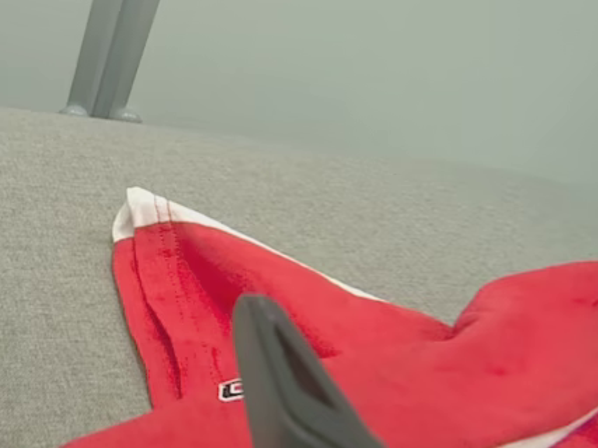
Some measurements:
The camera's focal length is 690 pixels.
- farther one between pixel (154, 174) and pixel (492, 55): pixel (492, 55)
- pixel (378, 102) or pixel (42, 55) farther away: pixel (378, 102)
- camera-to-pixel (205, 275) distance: 276 millimeters
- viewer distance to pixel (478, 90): 1006 millimeters
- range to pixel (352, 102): 916 millimeters
